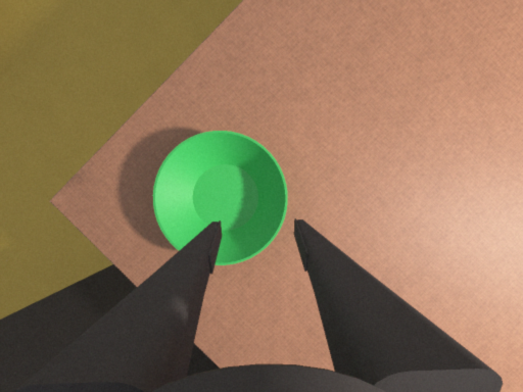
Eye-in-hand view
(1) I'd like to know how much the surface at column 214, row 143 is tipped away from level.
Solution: Approximately 49 deg
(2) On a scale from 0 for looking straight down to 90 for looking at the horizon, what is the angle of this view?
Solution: Approximately 1 deg
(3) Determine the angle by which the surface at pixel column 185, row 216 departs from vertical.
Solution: Approximately 42 deg
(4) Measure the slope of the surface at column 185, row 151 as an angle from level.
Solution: Approximately 50 deg
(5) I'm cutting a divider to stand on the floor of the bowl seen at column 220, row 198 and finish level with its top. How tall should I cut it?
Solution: Approximately 0.034 m
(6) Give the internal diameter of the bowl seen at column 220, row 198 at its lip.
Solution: Approximately 0.139 m
